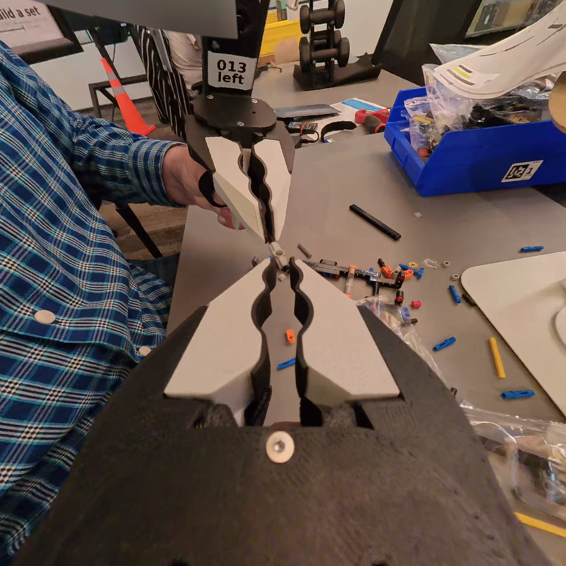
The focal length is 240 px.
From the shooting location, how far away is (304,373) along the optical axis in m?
0.072

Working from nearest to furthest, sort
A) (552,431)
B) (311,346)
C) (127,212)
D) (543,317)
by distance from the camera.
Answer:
(311,346)
(552,431)
(543,317)
(127,212)

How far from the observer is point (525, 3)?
3.328 metres

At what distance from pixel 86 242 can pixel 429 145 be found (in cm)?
51.3

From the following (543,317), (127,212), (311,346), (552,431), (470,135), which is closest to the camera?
(311,346)

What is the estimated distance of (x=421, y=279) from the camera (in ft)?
0.967

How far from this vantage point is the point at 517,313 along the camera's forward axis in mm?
248

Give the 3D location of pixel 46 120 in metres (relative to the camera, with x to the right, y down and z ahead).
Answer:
(-0.263, -0.181, 0.264)

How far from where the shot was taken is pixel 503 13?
3387mm

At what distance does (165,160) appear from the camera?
288 millimetres

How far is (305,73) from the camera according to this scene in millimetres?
929

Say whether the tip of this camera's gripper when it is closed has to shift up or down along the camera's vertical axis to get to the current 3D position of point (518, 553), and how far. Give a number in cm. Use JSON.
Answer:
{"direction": "down", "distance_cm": 6.0}

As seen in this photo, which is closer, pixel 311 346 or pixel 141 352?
pixel 311 346

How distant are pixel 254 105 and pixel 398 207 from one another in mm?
276

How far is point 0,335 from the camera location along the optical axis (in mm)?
142

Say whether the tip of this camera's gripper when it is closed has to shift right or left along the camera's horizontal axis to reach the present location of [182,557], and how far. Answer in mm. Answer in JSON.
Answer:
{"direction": "left", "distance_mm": 16}

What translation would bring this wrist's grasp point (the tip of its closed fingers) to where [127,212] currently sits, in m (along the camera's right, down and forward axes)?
(-0.454, -0.189, 0.539)

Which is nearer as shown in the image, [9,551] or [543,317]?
[9,551]

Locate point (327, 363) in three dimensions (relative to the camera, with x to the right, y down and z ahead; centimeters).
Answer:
(1.3, 2.4, 7.2)

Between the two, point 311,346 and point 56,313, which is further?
point 56,313

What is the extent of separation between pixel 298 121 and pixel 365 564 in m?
0.881

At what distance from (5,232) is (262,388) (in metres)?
0.195

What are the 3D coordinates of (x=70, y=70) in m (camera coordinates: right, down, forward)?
(-2.904, -2.908, 3.246)

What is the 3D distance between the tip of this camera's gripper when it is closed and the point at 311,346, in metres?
0.083

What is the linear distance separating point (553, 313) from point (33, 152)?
1.667 ft

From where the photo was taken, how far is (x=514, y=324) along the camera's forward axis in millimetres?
242

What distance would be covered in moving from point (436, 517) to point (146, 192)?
0.380 m
